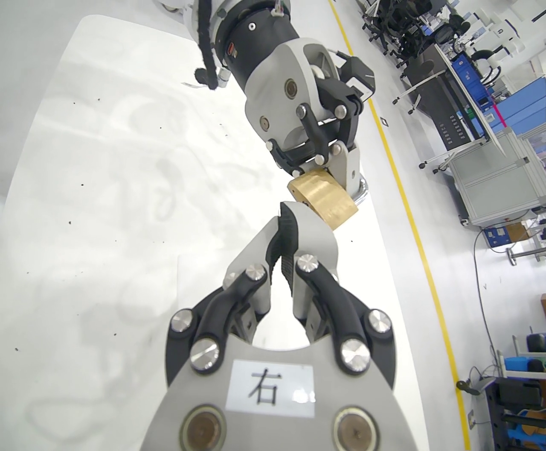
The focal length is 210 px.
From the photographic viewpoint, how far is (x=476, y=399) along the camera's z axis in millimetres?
1487

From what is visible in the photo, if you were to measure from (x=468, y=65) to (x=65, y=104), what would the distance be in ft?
11.359

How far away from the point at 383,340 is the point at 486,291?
338.7 cm

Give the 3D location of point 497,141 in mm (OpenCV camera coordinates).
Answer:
(2378, -785, 2088)

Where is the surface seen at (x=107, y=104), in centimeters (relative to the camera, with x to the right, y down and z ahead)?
(-25.3, -16.0, 28.0)

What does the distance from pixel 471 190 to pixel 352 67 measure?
136.05 inches

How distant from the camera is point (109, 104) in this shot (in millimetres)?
282

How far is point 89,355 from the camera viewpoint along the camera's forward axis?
0.186m

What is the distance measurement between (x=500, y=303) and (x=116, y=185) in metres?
3.820

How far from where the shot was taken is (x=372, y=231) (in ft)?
1.463

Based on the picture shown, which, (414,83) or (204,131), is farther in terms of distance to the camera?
(414,83)

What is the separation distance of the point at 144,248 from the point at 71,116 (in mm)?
213

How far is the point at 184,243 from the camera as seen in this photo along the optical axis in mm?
265

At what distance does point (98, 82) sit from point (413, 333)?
79.05 inches

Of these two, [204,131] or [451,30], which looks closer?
[204,131]

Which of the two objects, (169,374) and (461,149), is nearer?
(169,374)

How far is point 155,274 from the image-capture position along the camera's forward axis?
0.239 metres

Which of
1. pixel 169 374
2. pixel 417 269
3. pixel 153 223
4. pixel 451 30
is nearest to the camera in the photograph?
pixel 169 374

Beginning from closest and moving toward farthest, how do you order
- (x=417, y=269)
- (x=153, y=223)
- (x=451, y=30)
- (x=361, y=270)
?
1. (x=153, y=223)
2. (x=361, y=270)
3. (x=417, y=269)
4. (x=451, y=30)

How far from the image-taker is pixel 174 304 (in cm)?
23.7

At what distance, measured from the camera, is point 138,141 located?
0.283 meters

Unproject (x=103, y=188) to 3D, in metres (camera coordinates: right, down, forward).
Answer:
(-0.222, -0.033, 0.244)

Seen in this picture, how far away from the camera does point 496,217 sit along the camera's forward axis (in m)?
2.375
